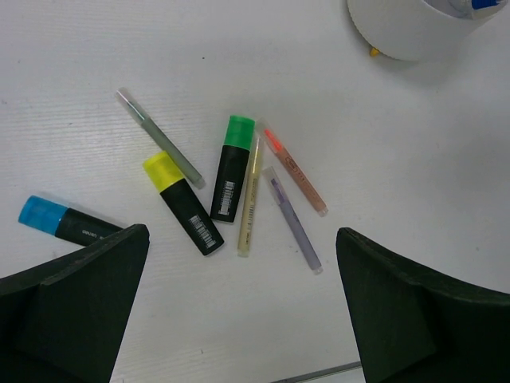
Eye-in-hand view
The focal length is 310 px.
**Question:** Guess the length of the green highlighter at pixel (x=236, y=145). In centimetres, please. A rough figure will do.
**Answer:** 10 cm

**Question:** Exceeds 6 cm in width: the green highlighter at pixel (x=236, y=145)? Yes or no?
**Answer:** No

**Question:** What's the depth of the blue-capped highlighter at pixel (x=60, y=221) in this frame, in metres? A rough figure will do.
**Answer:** 0.26 m

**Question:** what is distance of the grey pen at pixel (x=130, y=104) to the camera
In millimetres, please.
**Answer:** 296 mm

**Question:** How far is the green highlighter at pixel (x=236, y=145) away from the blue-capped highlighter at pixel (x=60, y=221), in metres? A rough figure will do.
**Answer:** 0.17 m

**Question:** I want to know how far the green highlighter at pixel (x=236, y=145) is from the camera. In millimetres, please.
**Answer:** 304 mm

